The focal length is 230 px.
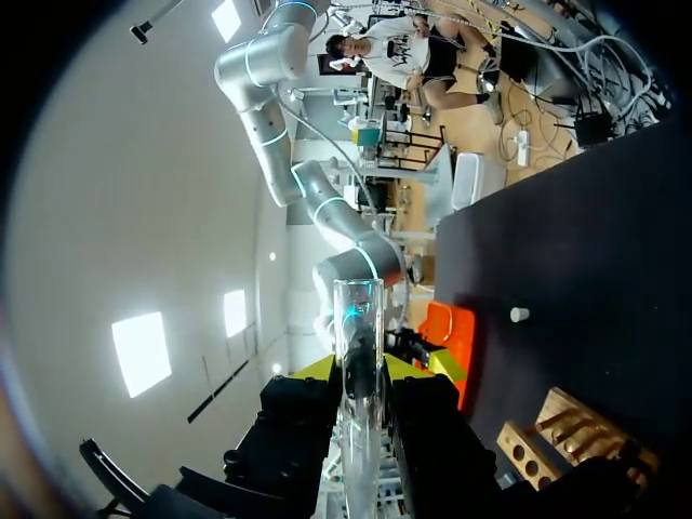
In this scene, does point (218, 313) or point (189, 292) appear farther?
point (218, 313)

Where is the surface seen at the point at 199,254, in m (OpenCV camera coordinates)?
(-1.718, -0.175, 2.071)

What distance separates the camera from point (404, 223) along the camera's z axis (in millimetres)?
4082

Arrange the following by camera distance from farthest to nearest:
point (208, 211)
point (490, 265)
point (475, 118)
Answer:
1. point (208, 211)
2. point (475, 118)
3. point (490, 265)

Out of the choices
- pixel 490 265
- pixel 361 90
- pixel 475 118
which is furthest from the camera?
pixel 361 90

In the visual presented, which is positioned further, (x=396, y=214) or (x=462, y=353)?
(x=396, y=214)

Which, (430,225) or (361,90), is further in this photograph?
(361,90)

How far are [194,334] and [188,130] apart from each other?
2.112 m

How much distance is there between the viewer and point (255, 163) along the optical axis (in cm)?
334.7

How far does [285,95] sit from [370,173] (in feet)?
12.991

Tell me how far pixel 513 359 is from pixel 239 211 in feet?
11.518

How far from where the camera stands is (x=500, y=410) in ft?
0.977

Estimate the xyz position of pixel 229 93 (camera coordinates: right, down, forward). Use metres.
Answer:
(-0.275, -0.382, 0.325)

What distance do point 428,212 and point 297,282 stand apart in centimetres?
367.9

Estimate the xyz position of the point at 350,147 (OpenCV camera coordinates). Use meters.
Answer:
(-0.168, -3.134, 5.257)

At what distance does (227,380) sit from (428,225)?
3253 millimetres

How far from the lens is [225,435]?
80.52 inches

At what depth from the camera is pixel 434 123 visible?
241.3 centimetres

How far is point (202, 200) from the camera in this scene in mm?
2028

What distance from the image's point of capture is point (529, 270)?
0.924 ft

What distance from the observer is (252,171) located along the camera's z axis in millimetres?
3270

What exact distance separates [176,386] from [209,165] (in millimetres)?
2361

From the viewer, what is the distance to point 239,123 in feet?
8.108
